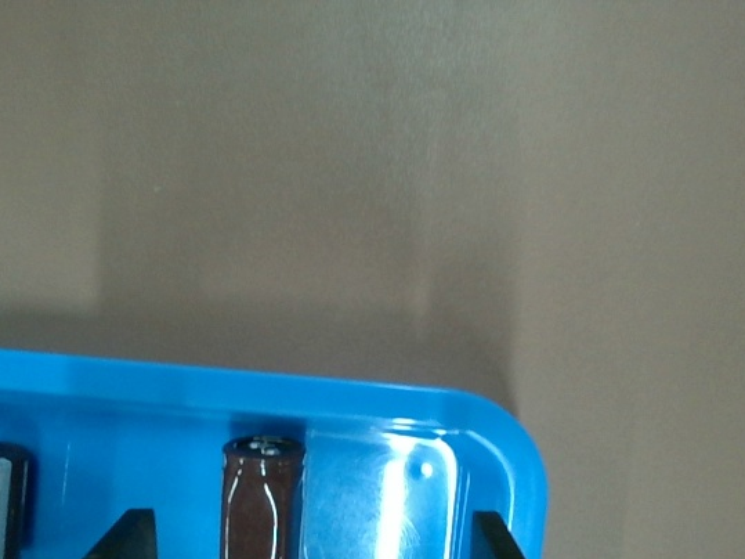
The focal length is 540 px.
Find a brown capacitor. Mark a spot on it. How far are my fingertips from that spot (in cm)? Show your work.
Where the fingertips would meet: at (313, 540), depth ≈ 16.4 cm
Brown capacitor: at (264, 529), depth ≈ 18.3 cm
Ahead = object depth - fingertip depth = 18.3 - 16.4 = 1.9 cm
Right of the fingertips ≈ -1.8 cm
Down from the fingertips ≈ 0.3 cm
Distance = √(ahead² + right² + down²) = √(1.9² + (-1.8)² + 0.3²) = 2.6 cm
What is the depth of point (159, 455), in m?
0.21
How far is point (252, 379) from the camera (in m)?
0.18
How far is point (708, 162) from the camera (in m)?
0.20
